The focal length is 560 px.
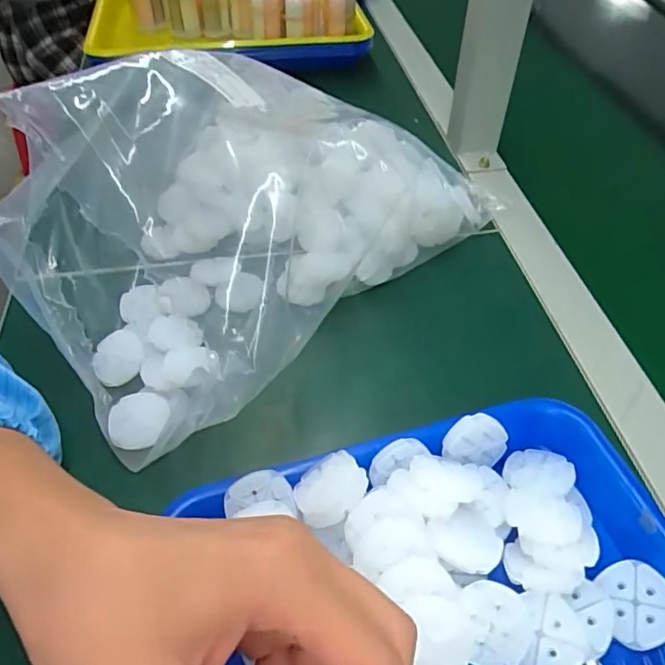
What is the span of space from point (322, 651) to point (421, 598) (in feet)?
0.262

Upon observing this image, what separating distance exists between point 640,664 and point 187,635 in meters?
0.211

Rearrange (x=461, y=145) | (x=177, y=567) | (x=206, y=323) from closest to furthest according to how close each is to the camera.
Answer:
(x=177, y=567), (x=206, y=323), (x=461, y=145)

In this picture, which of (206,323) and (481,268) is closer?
(206,323)

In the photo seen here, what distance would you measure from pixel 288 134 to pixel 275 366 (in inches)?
7.43

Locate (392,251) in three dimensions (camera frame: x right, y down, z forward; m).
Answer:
(0.044, -0.059, 0.414)

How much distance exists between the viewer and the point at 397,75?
811mm

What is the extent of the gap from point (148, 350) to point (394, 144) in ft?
0.820

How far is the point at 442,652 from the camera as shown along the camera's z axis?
0.739 ft

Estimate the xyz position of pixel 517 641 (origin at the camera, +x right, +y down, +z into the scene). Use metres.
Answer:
(0.081, 0.135, 0.243)

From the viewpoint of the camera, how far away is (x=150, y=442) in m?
0.326

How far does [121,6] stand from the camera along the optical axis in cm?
75.6

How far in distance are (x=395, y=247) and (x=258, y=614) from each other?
301 mm

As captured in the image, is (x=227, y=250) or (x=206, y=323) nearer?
(x=206, y=323)

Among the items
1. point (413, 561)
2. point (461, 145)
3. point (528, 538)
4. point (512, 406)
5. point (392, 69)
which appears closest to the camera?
point (413, 561)

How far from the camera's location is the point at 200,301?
0.410m

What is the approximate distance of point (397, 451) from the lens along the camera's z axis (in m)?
0.294

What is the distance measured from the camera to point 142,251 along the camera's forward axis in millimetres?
448

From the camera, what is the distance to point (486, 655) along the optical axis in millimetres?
241

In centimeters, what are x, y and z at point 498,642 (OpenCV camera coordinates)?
(7.2, 13.5, 24.2)

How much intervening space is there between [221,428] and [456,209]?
0.836 feet

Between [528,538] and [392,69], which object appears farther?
[392,69]

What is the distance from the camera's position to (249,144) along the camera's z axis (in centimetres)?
44.3
